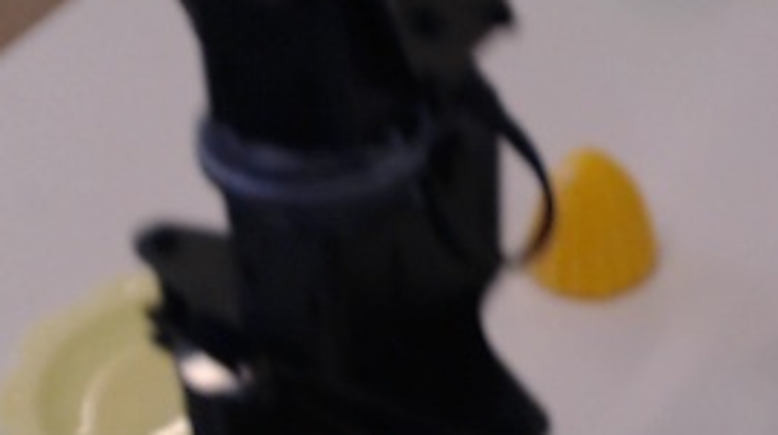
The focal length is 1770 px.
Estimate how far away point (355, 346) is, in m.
0.326
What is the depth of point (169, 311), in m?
0.370
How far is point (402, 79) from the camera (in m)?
0.295
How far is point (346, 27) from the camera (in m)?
0.282
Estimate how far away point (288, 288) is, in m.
0.321
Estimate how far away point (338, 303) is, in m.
0.317
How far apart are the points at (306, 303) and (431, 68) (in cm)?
5.0
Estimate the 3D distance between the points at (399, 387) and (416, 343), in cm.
1.3
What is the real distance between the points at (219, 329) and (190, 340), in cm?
0.7
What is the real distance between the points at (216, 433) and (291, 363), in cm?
4.0
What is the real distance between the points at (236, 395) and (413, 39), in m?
0.098
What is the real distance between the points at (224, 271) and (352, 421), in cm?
4.0
